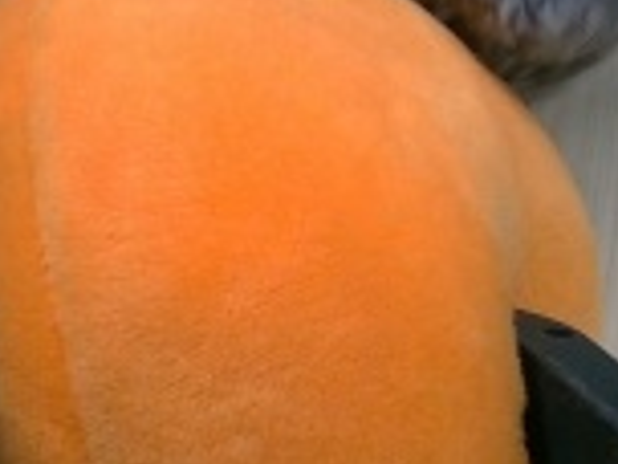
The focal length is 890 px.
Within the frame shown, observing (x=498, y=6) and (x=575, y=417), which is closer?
(x=575, y=417)

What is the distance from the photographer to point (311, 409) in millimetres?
74

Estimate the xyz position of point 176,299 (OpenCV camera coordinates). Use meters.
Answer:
(-0.011, 0.006, 0.074)

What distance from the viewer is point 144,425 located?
2.80 inches

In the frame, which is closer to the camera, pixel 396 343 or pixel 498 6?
pixel 396 343

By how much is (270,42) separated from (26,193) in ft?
0.09

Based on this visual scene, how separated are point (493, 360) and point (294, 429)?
2.3cm

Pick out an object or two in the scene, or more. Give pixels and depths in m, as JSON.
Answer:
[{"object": "plush", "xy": [241, 327], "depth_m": 0.074}]

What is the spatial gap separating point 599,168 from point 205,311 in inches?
7.73

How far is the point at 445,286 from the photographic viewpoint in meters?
0.08

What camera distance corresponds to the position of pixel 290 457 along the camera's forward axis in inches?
2.86

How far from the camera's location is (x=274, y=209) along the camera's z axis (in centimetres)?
7.9

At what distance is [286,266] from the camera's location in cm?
7.7

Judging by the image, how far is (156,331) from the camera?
0.07 m

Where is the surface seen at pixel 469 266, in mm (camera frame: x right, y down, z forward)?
(15, 3, 87)

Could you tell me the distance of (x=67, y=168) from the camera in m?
0.08

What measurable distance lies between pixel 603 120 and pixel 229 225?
0.687ft

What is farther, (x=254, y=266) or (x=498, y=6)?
(x=498, y=6)
